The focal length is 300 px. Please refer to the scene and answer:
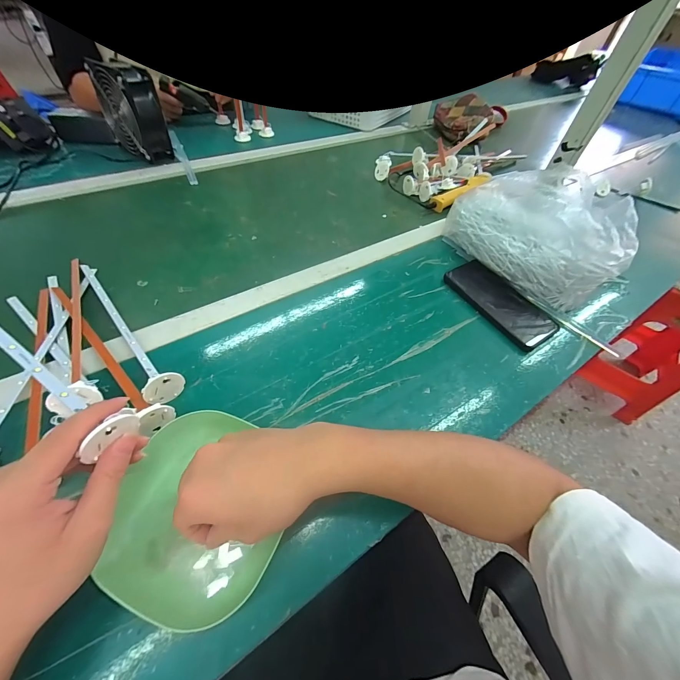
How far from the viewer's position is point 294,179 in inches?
25.06

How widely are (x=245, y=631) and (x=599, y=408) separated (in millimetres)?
1541

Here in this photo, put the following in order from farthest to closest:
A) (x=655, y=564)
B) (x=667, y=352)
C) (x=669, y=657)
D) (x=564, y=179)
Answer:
(x=667, y=352)
(x=564, y=179)
(x=655, y=564)
(x=669, y=657)

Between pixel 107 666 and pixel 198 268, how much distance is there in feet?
1.40

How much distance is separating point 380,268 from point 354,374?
0.649 ft

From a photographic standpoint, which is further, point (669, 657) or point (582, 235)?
point (582, 235)

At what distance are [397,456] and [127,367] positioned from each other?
0.31m

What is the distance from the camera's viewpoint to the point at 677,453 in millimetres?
1139

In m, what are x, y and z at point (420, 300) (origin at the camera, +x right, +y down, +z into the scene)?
(0.120, -0.059, 0.445)

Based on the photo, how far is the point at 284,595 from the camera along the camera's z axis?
0.23 meters

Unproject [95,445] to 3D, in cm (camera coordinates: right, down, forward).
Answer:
(-16.3, 7.0, 19.9)

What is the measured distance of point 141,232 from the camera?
19.68 inches

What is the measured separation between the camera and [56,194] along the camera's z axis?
56.2 centimetres

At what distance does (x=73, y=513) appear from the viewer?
186mm

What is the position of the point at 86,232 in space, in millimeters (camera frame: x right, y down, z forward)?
(-421, -178, 494)

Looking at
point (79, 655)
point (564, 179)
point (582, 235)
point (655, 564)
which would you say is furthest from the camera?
point (564, 179)

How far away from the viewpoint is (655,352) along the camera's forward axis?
50.40 inches

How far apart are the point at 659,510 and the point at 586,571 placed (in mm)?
1263

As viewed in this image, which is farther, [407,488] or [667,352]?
[667,352]

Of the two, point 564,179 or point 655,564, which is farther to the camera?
point 564,179

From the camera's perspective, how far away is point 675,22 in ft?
5.23

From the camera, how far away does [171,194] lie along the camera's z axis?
0.58 m

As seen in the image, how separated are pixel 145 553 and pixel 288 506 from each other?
0.464ft
